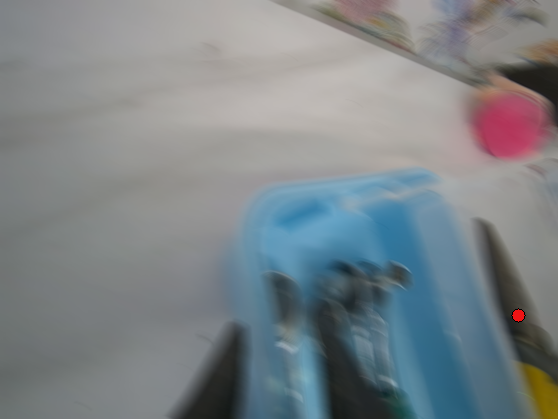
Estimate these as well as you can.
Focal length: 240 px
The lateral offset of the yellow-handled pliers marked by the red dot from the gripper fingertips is 13.9 cm to the right.
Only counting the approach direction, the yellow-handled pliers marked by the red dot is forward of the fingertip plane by 3.3 cm.
